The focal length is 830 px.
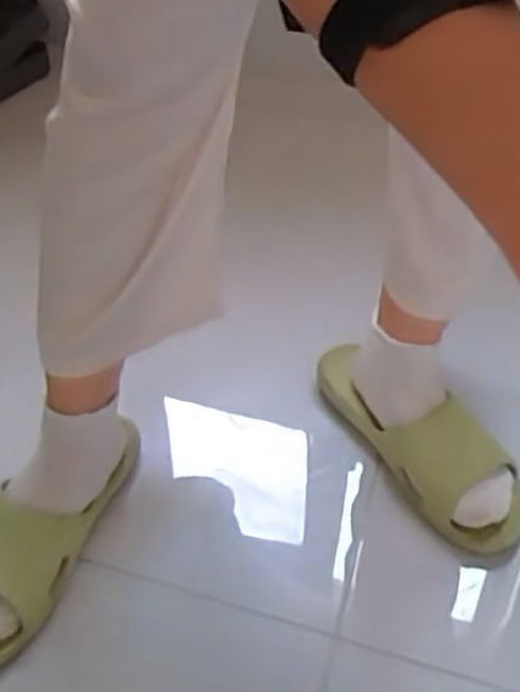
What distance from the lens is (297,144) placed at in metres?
0.933

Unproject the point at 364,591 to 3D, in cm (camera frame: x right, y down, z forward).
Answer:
(8.5, 20.0, 70.7)

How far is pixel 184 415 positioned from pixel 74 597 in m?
0.210

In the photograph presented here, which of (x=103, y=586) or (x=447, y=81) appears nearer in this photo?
(x=447, y=81)

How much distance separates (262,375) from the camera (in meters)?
0.889

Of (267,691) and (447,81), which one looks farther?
(267,691)

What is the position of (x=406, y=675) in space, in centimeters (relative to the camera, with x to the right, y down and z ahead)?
(11.1, 25.0, 66.2)

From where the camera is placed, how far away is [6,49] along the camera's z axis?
4.313 feet

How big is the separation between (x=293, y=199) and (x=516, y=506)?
0.405 m

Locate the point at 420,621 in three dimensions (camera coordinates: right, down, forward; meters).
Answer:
(0.127, 0.218, 0.688)

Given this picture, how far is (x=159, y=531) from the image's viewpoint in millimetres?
768

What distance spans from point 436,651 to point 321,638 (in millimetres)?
89

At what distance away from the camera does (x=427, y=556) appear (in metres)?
0.721

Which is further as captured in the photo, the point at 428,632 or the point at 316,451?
the point at 316,451

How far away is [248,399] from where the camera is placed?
875 mm

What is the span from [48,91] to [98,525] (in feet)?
2.844

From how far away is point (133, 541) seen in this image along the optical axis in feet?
2.484

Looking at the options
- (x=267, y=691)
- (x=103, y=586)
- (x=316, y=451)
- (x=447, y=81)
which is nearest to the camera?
(x=447, y=81)

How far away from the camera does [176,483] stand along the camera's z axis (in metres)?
0.801

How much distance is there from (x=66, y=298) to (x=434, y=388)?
1.140 ft

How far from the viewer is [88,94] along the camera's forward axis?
538 mm

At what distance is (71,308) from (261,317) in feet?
0.971

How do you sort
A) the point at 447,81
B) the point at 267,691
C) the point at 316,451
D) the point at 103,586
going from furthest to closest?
1. the point at 316,451
2. the point at 103,586
3. the point at 267,691
4. the point at 447,81
